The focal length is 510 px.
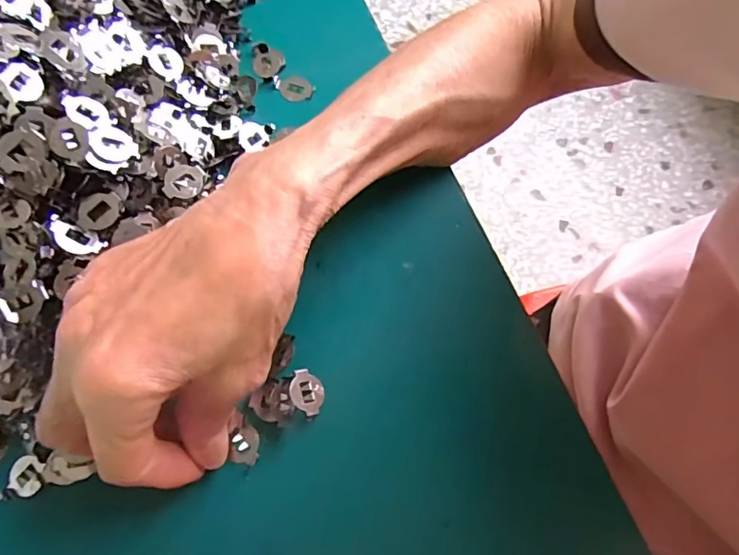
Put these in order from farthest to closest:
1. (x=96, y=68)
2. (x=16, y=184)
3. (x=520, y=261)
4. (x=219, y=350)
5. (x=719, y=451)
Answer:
(x=520, y=261) > (x=719, y=451) > (x=96, y=68) > (x=16, y=184) > (x=219, y=350)

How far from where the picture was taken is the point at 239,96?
290mm

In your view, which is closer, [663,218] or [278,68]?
[278,68]

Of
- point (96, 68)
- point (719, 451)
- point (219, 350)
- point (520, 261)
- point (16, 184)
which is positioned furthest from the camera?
point (520, 261)

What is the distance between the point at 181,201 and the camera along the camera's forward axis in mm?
244

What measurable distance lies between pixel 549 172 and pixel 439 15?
46.3 cm

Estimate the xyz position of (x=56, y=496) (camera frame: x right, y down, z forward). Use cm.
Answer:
(-13.7, 9.6, 22.5)

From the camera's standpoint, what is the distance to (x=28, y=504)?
0.225 meters

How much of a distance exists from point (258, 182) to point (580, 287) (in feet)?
0.989

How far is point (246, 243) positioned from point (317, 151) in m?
0.046

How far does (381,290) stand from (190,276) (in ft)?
0.368

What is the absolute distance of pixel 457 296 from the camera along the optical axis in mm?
260

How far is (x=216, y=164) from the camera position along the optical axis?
26.4cm

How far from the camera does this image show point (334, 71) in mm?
298

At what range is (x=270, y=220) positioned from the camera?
0.176 metres

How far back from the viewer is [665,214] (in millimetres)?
1075

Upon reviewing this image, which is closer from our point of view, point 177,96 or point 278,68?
point 177,96

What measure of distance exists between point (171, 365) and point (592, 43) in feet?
0.772

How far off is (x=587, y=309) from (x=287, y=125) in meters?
0.240

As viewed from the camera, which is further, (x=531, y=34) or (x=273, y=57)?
(x=273, y=57)

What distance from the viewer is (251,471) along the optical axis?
22.9cm

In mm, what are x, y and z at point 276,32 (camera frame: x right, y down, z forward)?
(-55, -145, 306)

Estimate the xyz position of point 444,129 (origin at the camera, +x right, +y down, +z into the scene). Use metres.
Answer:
(0.036, -0.072, 0.249)
